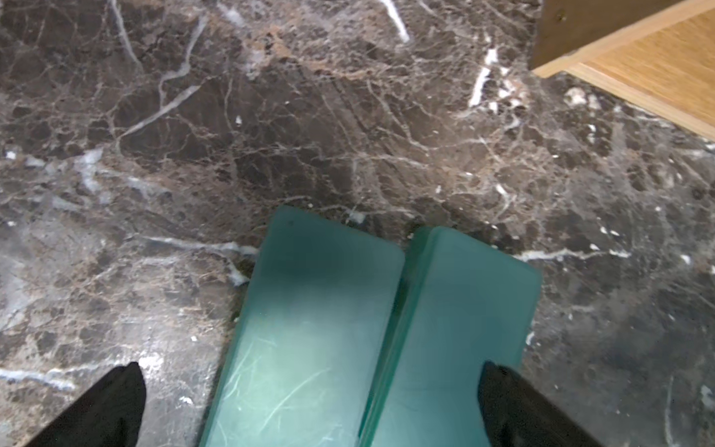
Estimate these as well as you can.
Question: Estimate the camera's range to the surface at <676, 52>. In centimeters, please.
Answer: roughly 23 cm

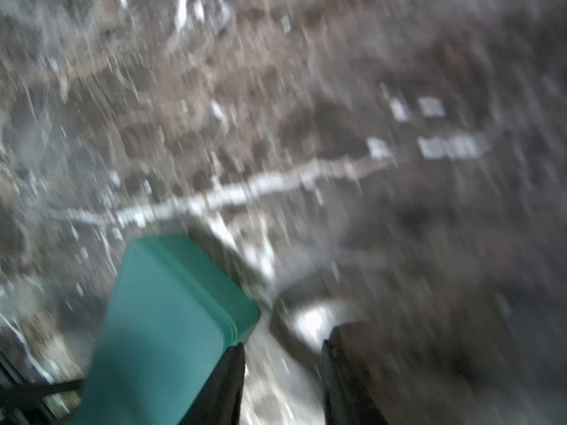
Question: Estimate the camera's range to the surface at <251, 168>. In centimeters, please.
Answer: roughly 11 cm

